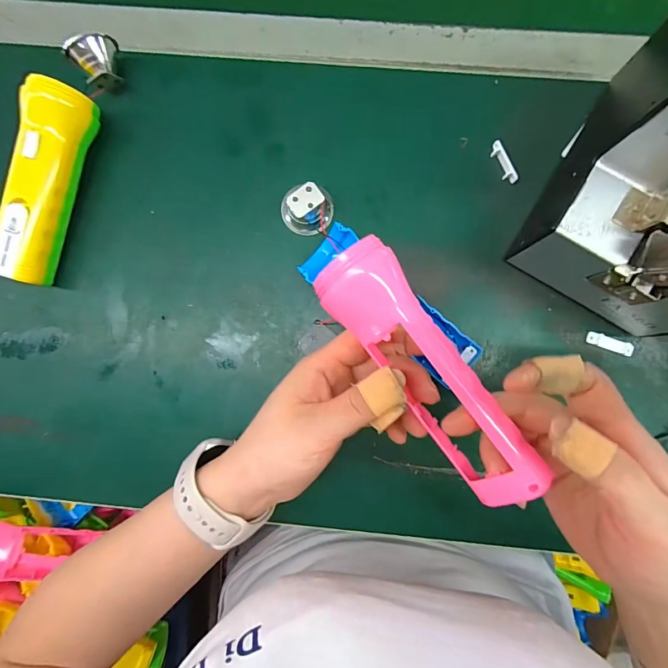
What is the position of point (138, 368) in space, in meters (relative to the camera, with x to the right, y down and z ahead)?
(-0.167, 0.030, 0.327)

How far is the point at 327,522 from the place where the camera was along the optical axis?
334mm

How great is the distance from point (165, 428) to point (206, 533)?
0.419 ft

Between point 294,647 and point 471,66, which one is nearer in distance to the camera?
point 294,647

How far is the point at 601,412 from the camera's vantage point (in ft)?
0.585

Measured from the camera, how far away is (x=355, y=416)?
0.668ft

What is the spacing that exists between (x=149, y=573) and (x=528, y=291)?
0.347 metres

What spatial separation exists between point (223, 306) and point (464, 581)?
10.94 inches

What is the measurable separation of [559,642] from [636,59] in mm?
392

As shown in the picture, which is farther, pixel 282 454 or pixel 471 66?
pixel 471 66

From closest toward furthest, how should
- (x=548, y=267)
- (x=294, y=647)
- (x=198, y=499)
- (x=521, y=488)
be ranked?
(x=294, y=647) < (x=521, y=488) < (x=198, y=499) < (x=548, y=267)

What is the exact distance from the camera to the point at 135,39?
0.332m

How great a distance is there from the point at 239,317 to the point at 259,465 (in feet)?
0.487

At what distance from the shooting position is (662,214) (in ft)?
0.721

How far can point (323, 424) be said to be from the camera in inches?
7.91

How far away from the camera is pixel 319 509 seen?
33.6 cm

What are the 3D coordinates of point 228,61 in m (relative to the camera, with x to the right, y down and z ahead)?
(-0.094, -0.242, 0.339)

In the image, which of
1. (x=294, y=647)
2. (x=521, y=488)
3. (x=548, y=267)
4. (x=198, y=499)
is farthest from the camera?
(x=548, y=267)

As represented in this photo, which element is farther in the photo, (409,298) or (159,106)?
(159,106)

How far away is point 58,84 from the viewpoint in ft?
0.958

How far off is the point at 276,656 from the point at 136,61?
435 mm

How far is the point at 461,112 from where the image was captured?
329 millimetres

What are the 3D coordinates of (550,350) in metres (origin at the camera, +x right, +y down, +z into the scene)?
(0.180, 0.014, 0.318)
